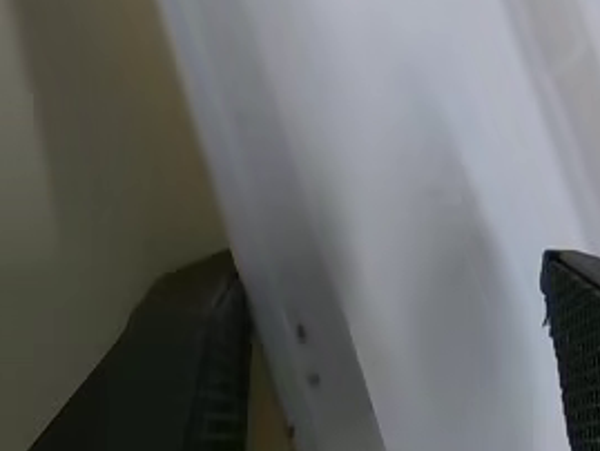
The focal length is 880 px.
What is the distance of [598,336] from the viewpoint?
8.5cm

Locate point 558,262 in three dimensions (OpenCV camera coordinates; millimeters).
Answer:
(31, 4, 103)

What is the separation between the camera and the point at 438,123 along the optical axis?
13.5 cm

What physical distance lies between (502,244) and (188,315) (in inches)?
2.37

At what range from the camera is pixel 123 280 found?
9.8 centimetres

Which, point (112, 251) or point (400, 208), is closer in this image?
point (112, 251)

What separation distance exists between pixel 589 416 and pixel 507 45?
8.0 cm

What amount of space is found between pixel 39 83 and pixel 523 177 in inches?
3.08

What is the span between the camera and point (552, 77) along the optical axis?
15.1cm

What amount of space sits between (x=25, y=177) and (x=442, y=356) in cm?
5.8

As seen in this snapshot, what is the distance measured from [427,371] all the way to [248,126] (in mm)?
40

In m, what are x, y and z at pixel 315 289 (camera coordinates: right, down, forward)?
(0.002, 0.007, 0.103)

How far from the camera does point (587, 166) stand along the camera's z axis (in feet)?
0.489

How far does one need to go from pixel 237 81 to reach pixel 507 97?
0.198 feet

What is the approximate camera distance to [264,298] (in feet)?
0.323

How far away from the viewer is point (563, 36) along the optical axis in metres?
0.151

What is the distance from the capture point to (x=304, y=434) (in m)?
0.094

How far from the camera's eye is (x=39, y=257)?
97mm

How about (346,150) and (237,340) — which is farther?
(346,150)

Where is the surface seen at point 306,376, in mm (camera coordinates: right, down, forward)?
(1, 16, 96)
